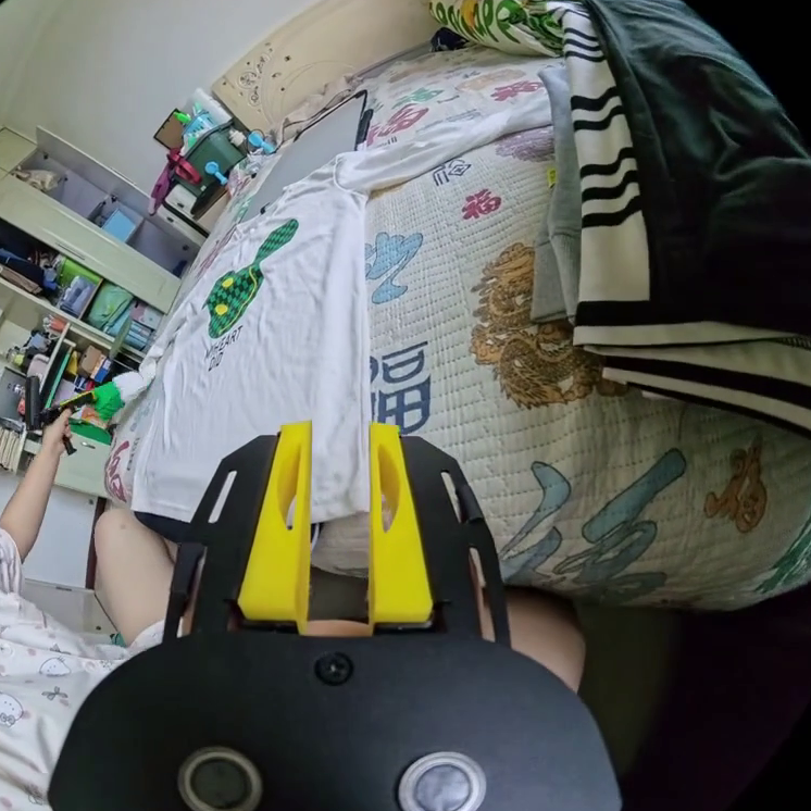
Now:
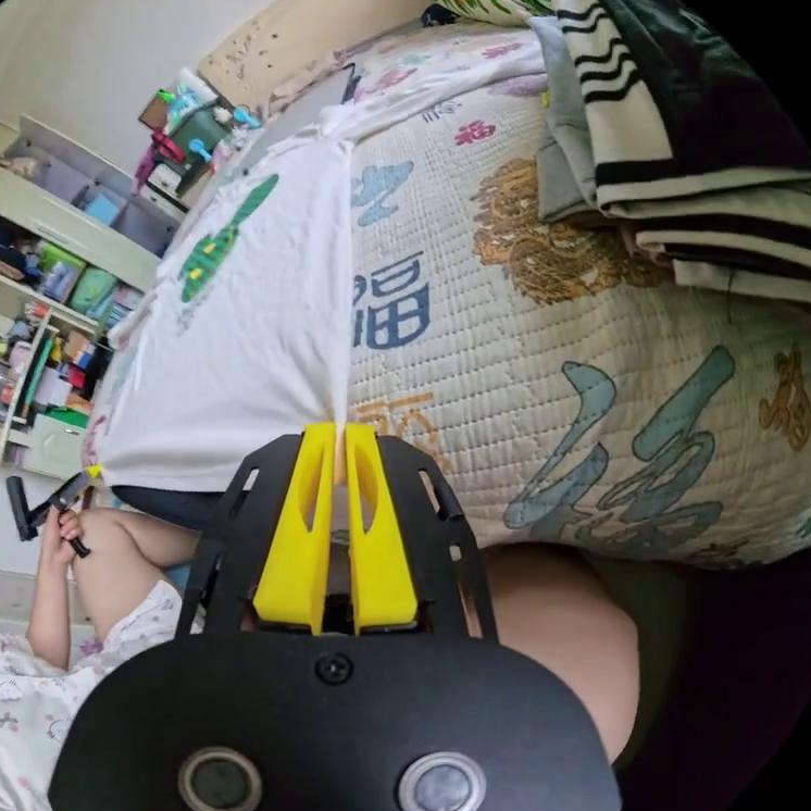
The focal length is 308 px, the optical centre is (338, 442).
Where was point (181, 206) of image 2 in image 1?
[197, 227]
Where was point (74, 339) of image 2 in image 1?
[91, 354]
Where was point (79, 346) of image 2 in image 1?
[96, 361]
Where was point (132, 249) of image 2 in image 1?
[149, 267]
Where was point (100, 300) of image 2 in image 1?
[117, 317]
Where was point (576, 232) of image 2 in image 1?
[561, 334]
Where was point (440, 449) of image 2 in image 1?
hidden
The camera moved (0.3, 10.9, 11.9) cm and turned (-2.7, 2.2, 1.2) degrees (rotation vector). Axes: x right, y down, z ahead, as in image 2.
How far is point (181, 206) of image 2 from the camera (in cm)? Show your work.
In image 1: (197, 227)
Lens distortion: too large to triangulate
Depth: about 395.4 cm
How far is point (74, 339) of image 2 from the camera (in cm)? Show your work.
In image 1: (91, 354)
Lens distortion: too large to triangulate
Depth: about 436.7 cm
